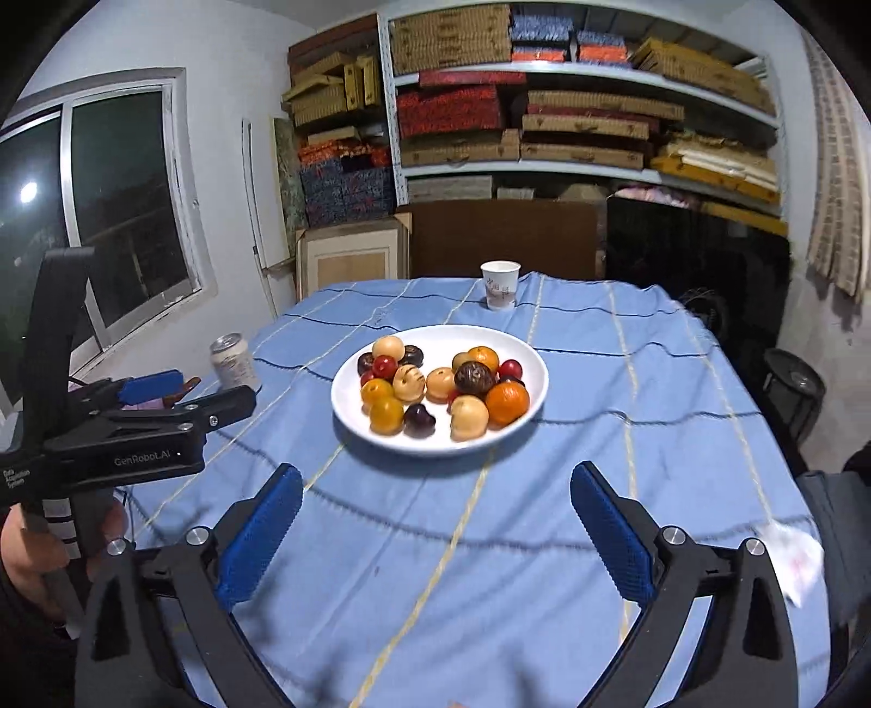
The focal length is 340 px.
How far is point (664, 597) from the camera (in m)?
0.04
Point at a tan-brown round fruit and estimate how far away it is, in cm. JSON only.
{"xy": [470, 416], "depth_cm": 32.1}
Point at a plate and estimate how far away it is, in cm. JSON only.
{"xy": [440, 342], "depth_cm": 49.1}
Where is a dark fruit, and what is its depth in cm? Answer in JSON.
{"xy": [473, 377], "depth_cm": 34.7}
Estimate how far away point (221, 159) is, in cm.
106.0
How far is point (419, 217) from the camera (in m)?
1.41
